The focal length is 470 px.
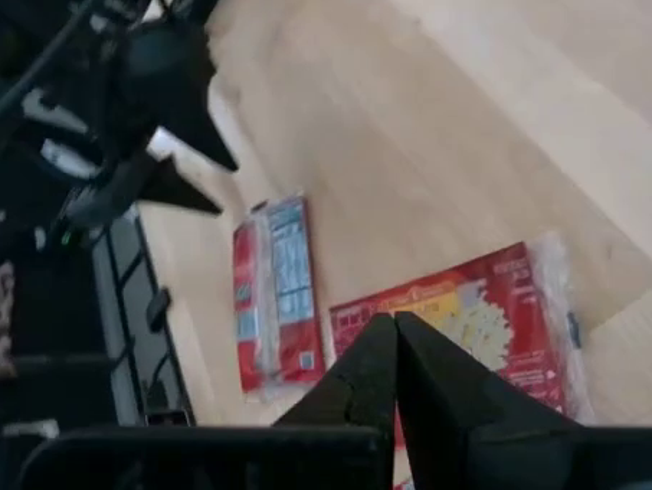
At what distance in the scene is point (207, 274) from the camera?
513 mm

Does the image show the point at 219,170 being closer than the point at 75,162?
Yes

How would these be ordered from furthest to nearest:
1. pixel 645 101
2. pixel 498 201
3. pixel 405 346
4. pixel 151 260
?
1. pixel 151 260
2. pixel 498 201
3. pixel 645 101
4. pixel 405 346

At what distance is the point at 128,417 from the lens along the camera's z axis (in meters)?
2.383

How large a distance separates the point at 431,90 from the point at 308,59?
0.155 m

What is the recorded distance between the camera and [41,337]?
2457 millimetres

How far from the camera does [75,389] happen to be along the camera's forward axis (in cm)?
239.8

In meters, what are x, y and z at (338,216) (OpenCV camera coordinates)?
(0.011, -0.023, 0.388)

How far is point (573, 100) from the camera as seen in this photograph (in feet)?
0.881

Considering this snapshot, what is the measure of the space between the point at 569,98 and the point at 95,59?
29.5 centimetres

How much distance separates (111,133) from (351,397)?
31.1 centimetres

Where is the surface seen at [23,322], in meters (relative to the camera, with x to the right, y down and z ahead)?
(-1.567, 0.401, 2.444)

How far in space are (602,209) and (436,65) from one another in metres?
0.162

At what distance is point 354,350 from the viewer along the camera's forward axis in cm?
8.2

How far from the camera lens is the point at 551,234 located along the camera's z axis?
266mm

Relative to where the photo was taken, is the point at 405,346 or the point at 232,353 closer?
the point at 405,346

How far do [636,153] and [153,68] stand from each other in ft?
0.945

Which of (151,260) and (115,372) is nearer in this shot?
(151,260)

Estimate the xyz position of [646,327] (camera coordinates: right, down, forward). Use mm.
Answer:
(162, 42, 226)

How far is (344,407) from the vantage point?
6.2 centimetres

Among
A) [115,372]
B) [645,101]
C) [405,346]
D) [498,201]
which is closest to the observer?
[405,346]

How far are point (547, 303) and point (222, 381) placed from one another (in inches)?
12.80

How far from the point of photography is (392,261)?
34.3 cm
